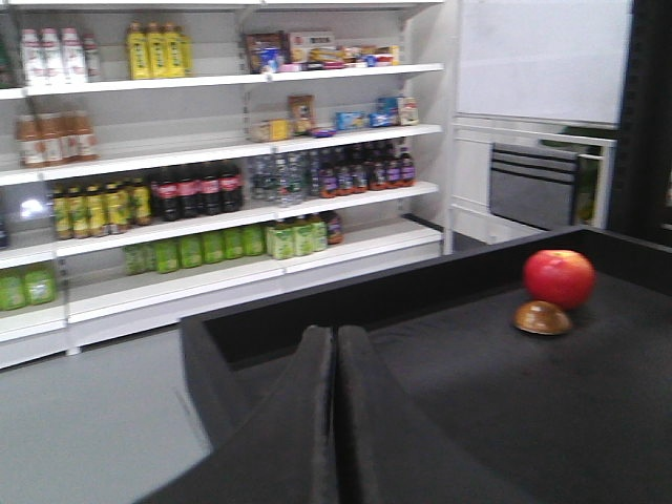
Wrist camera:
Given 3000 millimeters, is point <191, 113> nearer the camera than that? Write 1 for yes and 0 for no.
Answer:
1
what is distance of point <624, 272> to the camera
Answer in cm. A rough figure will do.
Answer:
87 centimeters.
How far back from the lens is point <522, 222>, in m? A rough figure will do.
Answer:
2.00 meters from the camera.
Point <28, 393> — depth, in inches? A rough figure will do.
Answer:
Its depth is about 72 inches.
